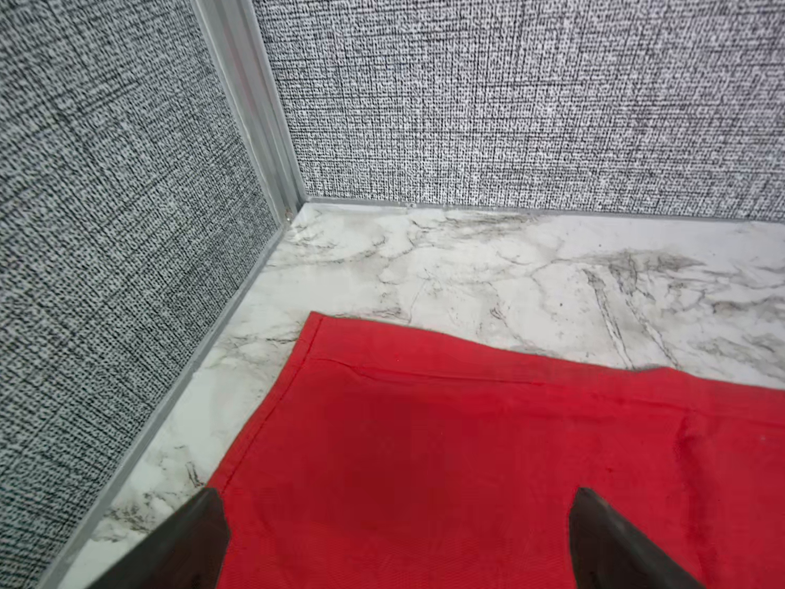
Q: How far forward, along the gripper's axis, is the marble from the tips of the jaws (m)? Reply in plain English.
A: 0.196 metres more.
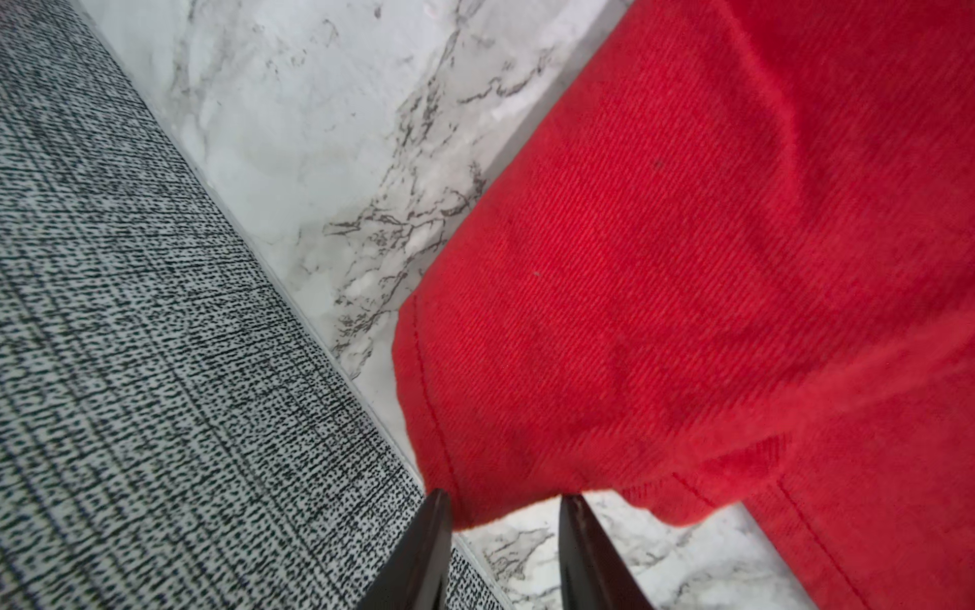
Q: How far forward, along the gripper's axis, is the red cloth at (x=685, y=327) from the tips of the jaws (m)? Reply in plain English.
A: 0.020 metres more.
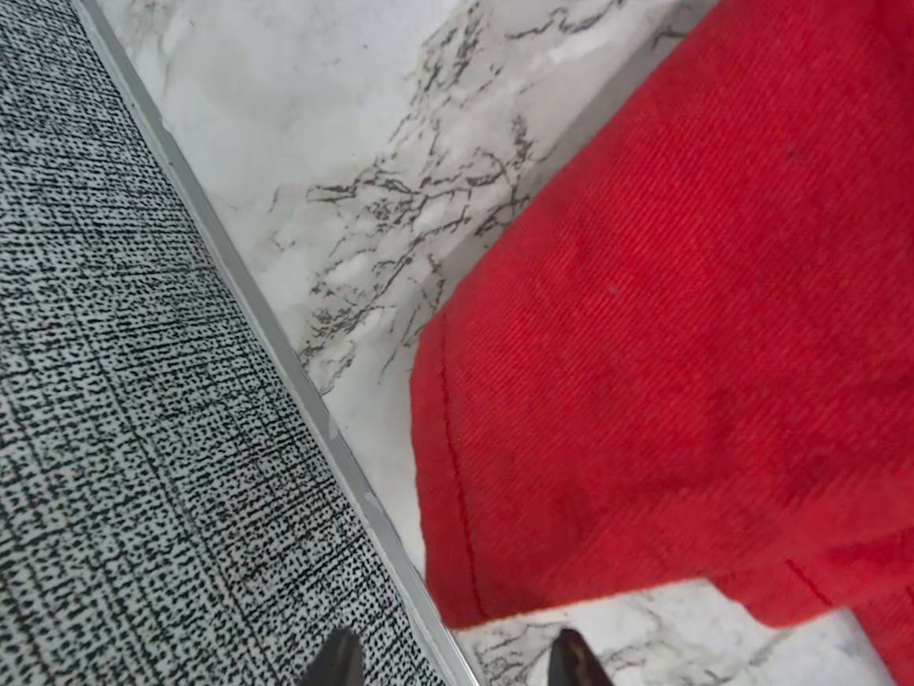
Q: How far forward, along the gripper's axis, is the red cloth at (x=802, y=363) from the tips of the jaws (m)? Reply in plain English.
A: 0.021 metres more.
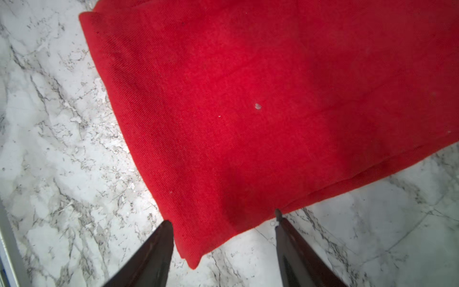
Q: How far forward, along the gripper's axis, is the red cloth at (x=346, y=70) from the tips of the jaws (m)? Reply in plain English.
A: 0.100 metres more.
